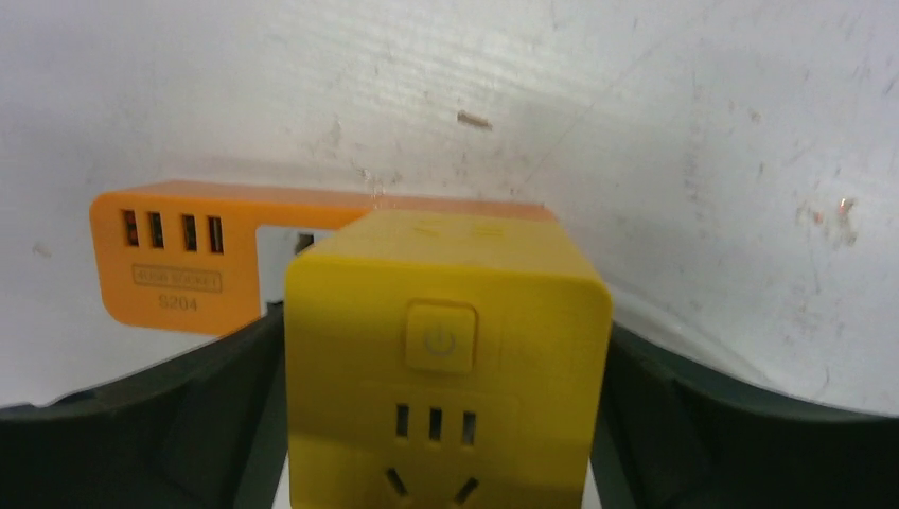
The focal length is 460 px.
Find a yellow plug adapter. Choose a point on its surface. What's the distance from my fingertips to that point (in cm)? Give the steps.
Where the fingertips would meet: at (436, 310), depth ~ 14.9 cm
Yellow plug adapter: at (445, 350), depth ~ 8.3 cm
Ahead = object depth - fingertip depth = 8.3 - 14.9 = -6.6 cm
Right of the fingertips ~ 0.3 cm
Down from the fingertips ~ -0.1 cm
Distance = sqrt(ahead**2 + right**2 + down**2) = sqrt((-6.6)**2 + 0.3**2 + (-0.1)**2) = 6.6 cm
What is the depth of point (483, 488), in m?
0.089
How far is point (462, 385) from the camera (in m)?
0.085
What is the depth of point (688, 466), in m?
0.073
